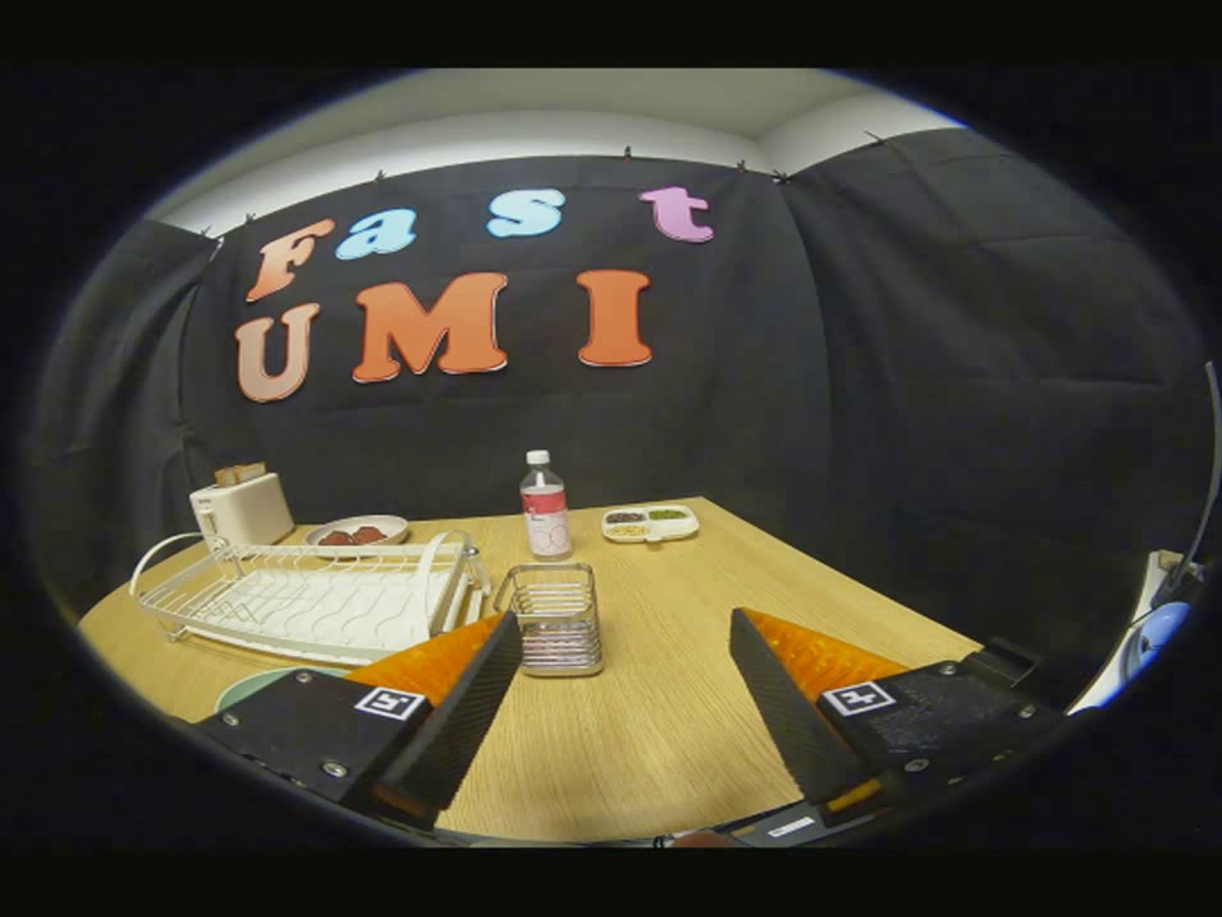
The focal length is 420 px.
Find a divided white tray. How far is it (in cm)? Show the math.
Position in the image: (652, 520)
Edge pixels: (602, 524), (700, 524)
Size in pixels = 700 - 602 = 98 px
Physical size ≈ 15.9 cm
Depth = focal length * physical size / size in pixels = 420 * 15.9 / 98 = 68.1 cm
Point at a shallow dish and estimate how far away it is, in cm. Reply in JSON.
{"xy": [358, 531], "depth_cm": 65.0}
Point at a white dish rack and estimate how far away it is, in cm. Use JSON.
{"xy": [308, 596], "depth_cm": 39.9}
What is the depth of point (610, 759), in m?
0.200
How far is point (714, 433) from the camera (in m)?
0.908
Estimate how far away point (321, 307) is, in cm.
70.6
